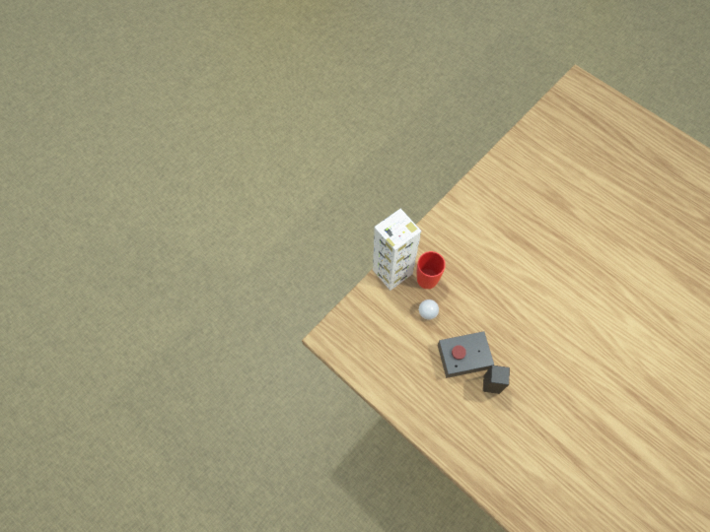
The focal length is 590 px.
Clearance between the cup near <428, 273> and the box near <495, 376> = 20cm
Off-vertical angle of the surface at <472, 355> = 89°
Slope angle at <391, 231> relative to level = 0°
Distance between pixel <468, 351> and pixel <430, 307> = 11cm
